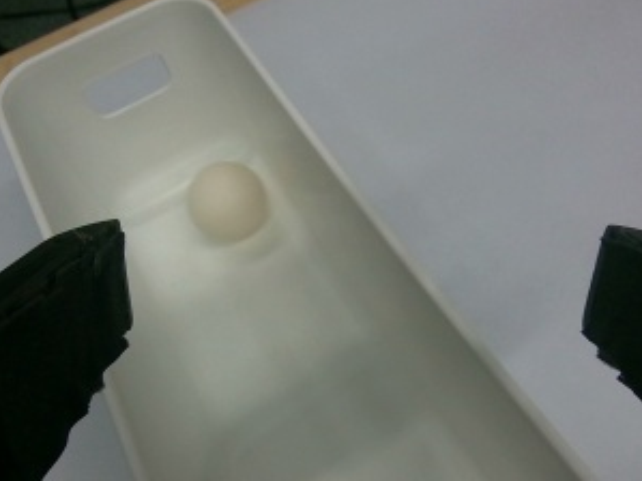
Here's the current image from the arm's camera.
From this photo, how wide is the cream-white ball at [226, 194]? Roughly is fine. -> 4 centimeters
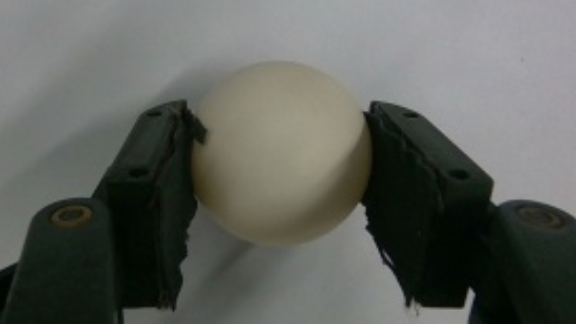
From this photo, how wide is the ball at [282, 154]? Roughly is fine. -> 3 centimeters
